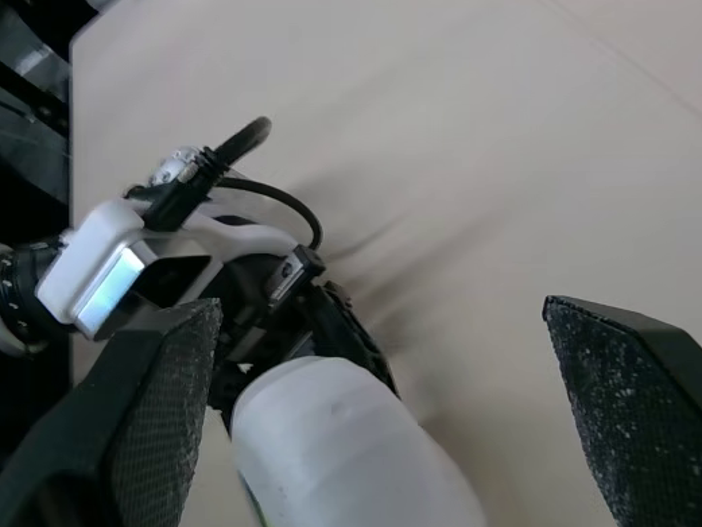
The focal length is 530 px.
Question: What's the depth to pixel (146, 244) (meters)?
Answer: 0.162

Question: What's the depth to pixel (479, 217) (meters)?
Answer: 0.233

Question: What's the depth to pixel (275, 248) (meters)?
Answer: 0.215

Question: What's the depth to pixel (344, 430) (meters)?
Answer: 0.134

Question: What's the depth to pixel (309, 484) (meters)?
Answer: 0.127

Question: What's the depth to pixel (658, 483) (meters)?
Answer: 0.069

